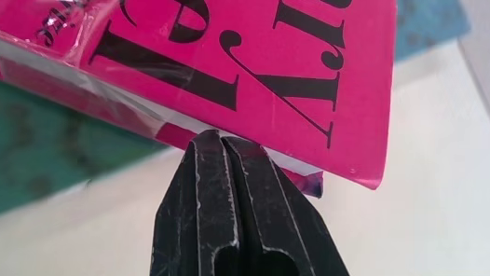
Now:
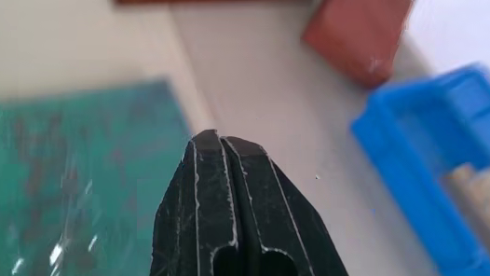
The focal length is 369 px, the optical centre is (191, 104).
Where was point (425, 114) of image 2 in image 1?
out of view
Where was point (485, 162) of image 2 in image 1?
out of view
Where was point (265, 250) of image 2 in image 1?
on the gripper
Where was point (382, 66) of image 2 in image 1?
out of view
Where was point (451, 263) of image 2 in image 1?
out of view
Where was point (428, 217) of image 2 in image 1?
out of view
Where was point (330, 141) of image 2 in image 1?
out of view
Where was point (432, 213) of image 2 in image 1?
out of view
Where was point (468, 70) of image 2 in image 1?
out of view
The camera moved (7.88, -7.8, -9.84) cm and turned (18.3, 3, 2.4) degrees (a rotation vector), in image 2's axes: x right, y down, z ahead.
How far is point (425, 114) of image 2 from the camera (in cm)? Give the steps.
In image 1: out of view, so can't triangulate
Depth by eye ≈ 46.5 cm
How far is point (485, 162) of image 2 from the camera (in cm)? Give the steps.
In image 1: out of view, so can't triangulate
Depth by eye ≈ 43.0 cm
